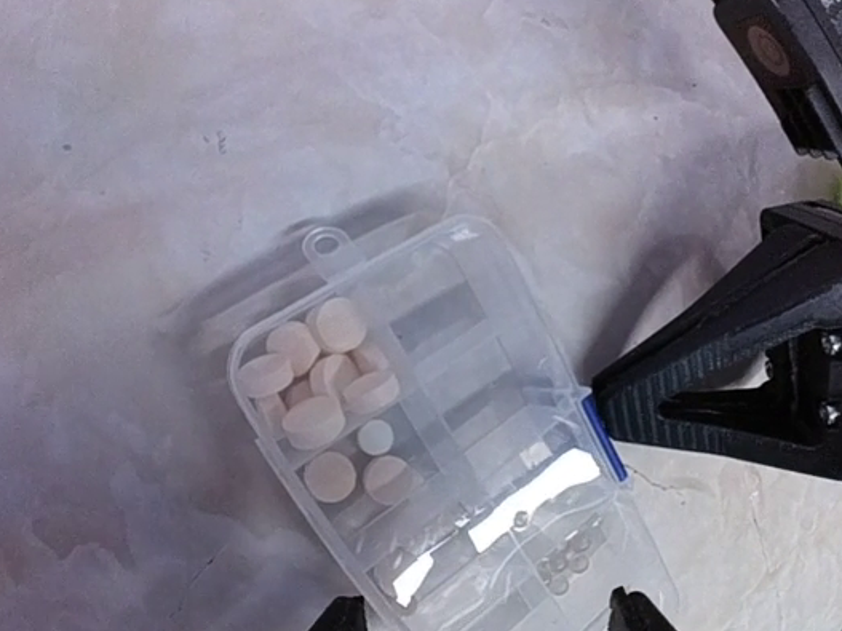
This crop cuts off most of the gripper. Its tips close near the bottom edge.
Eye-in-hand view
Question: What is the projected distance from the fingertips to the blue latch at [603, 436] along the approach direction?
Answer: 6.3 cm.

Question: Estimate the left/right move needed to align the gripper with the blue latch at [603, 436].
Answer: 3.3 cm to the right.

